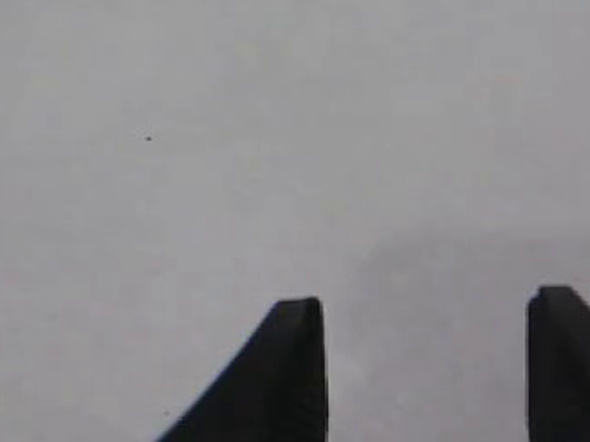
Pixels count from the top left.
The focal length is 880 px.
Taking depth into account, what's the distance between the spot at pixel (390, 18) and the spot at pixel (221, 139) (cm)? 7.3
Give the depth of the spot at pixel (547, 415) relative to the camera. In cm, please. 9.2
Range to the spot at pixel (60, 276) (cm)? 23.9
20 cm: is the spot at pixel (116, 71) farther than that from the camera? yes
Which of the spot at pixel (583, 441) and the spot at pixel (221, 139) is the camera farther from? spot at pixel (221, 139)
How far does the spot at pixel (390, 58) lie from the point of view of this shot (cm)? 27.7
